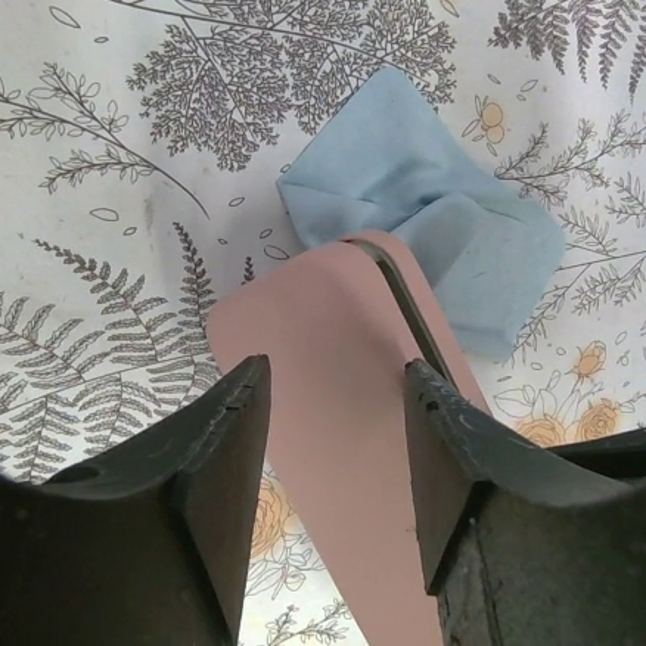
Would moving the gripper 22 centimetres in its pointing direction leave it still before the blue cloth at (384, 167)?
no
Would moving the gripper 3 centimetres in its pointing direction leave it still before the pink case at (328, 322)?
no
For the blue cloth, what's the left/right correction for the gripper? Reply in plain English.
To be in line with the blue cloth, the fingertips should slide 1.8 centimetres to the right.
